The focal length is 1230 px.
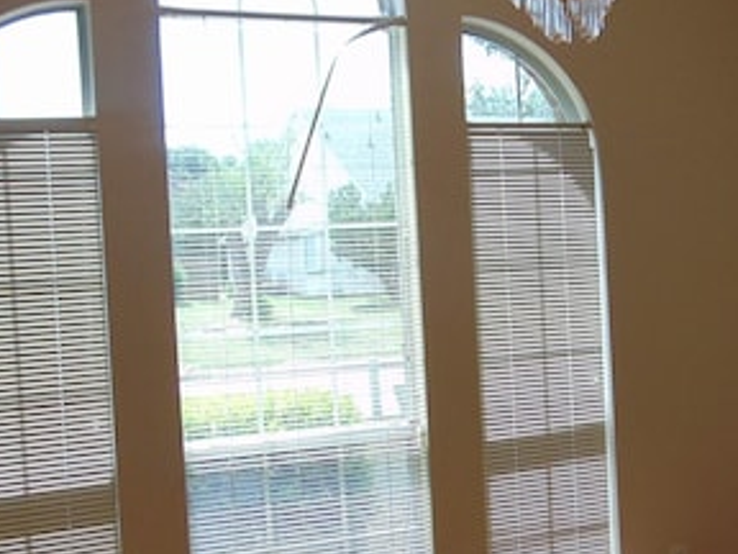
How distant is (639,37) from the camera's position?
4.65 m

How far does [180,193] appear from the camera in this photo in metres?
4.06

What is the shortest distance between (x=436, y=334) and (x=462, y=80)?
35.4 inches

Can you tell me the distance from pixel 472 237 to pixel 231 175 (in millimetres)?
870

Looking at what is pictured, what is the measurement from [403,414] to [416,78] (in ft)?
3.83

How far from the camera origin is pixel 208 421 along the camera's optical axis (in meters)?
4.08

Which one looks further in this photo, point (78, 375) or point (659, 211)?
point (659, 211)

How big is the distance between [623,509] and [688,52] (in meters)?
1.78

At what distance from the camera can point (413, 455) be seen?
14.2 feet

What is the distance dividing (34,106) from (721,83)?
2.58 m

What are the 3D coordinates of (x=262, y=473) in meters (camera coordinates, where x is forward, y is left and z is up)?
(4.13, 0.35, -0.65)

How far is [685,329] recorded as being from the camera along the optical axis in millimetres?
4711

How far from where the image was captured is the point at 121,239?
155 inches

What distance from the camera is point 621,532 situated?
15.0ft

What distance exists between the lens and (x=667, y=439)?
467 cm

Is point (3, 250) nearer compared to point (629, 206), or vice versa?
point (3, 250)

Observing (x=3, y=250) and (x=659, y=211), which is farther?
(x=659, y=211)

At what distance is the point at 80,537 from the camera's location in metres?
3.88

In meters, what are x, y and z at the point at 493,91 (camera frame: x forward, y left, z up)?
(4.49, -0.46, 0.68)

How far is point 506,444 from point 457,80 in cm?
131

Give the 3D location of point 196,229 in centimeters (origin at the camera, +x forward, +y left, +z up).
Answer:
(407, 56, 15)
